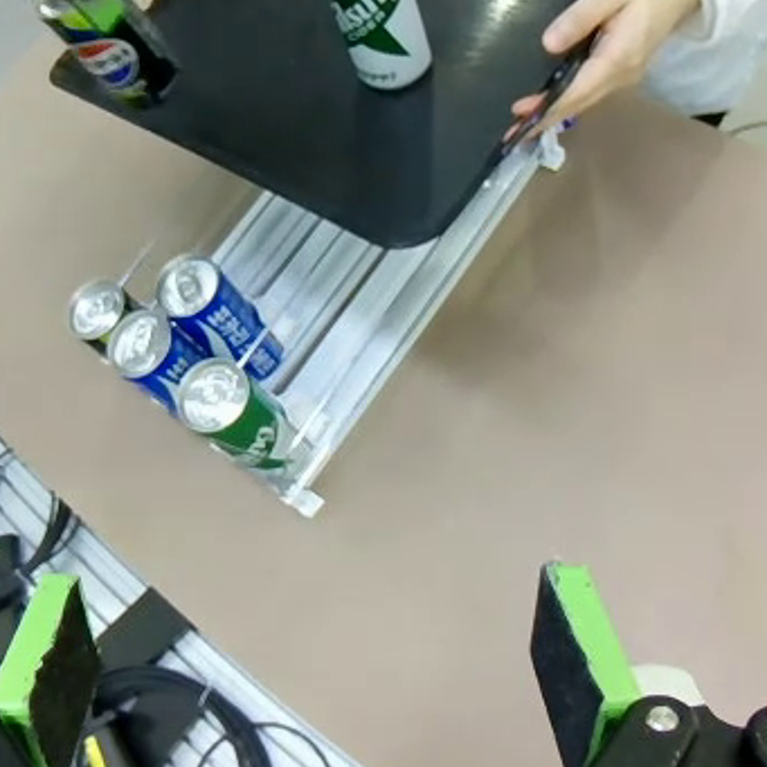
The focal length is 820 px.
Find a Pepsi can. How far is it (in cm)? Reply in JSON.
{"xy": [147, 349], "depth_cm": 56.4}
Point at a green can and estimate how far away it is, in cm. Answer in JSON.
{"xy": [223, 405], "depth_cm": 52.7}
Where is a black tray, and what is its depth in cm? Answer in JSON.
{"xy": [268, 97], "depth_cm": 57.1}
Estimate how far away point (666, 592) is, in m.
0.523
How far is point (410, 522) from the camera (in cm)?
60.3
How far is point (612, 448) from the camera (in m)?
0.579
